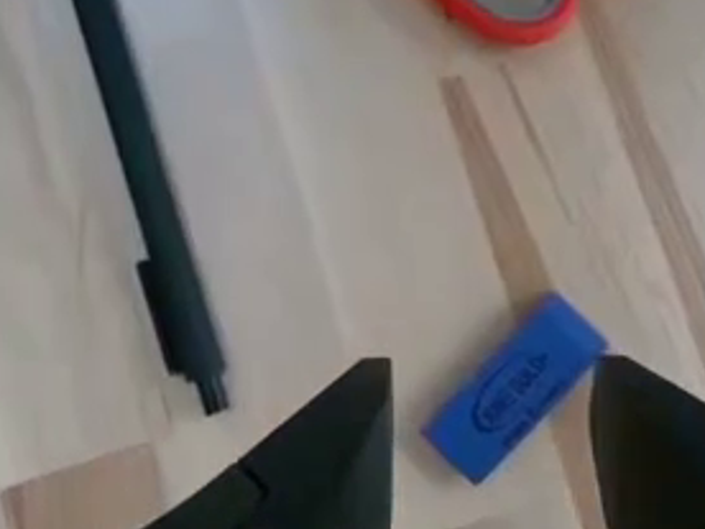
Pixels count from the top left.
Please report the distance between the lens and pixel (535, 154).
That's 8.4 inches.
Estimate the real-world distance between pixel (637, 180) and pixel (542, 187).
It comes to 1.0 inches.
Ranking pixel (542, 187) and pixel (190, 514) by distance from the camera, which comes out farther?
Pixel (542, 187) sits farther back.
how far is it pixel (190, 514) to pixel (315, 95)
The distance is about 6.4 inches.
